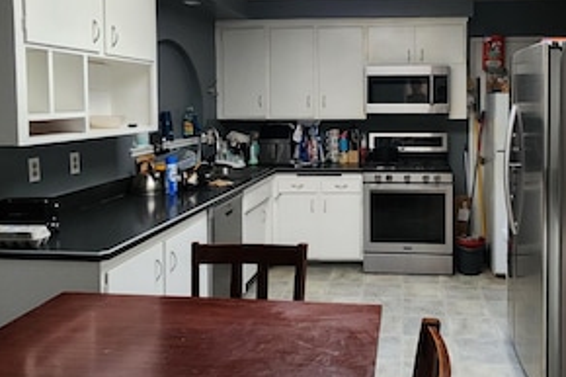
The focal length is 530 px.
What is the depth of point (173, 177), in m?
3.383
